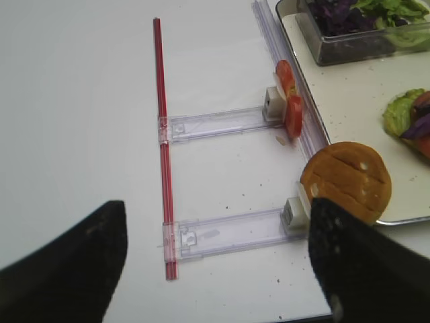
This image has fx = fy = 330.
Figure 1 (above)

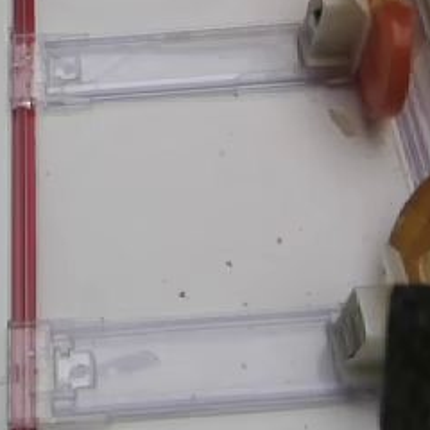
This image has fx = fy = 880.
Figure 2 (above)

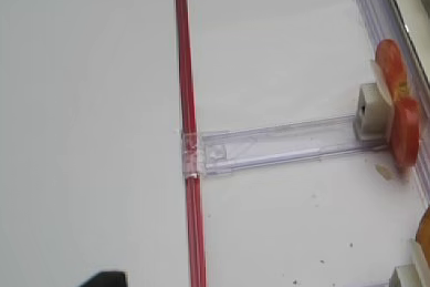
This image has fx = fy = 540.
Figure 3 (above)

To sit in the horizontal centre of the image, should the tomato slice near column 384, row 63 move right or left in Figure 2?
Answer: left
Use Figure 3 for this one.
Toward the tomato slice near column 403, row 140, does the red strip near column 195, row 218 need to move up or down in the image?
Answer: up
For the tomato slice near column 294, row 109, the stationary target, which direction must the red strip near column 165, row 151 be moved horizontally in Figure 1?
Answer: right
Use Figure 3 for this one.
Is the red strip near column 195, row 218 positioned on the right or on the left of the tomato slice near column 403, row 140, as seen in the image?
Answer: left
